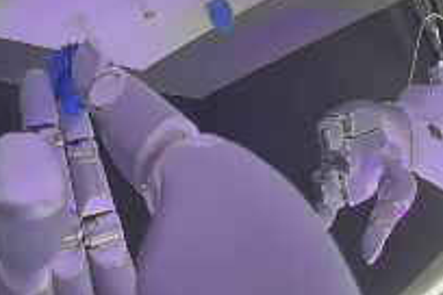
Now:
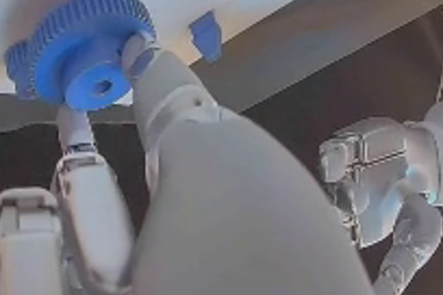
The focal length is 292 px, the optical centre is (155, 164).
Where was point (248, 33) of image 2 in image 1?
[251, 11]
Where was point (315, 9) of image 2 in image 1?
out of view
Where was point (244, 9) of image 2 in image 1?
out of view
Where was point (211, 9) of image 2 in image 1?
out of view
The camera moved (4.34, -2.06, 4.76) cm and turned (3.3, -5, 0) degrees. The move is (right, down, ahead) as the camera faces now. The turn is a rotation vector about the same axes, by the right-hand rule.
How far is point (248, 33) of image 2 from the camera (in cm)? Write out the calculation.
In image 1: (251, 11)
Lens distortion: too large to triangulate
Estimated depth ≈ 25.2 cm
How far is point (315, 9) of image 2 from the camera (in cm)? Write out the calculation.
In image 1: out of view, so can't triangulate
Estimated depth ≈ 24.8 cm
